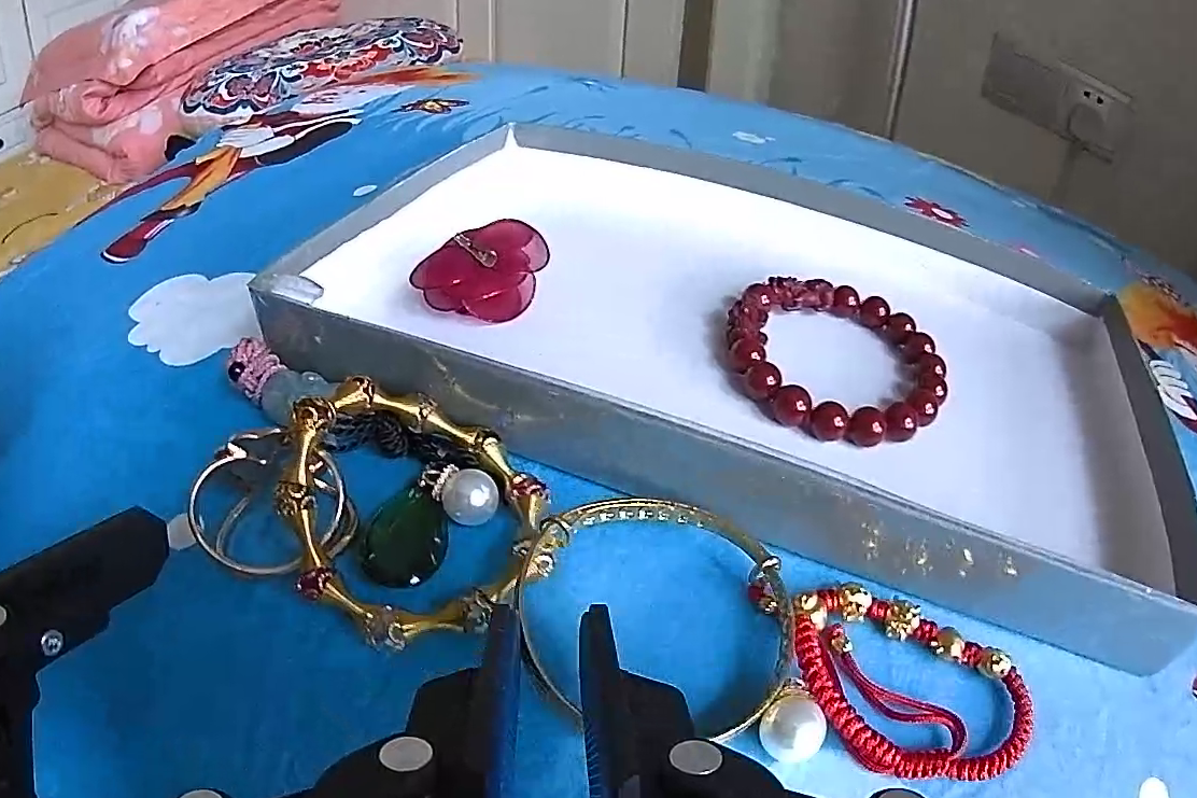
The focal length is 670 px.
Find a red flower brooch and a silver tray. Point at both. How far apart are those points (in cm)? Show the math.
Red flower brooch: at (480, 269), depth ≈ 20.2 cm
Silver tray: at (650, 456), depth ≈ 15.3 cm
Gap across the image ≈ 7.4 cm
Depth gap = 20.2 − 15.3 = 4.9 cm
Total distance = √(gap across the image² + depth gap²) = √(7.4² + 4.9²) = 8.9 cm
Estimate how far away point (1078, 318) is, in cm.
21.0
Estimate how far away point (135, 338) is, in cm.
22.4
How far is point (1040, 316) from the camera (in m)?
0.219
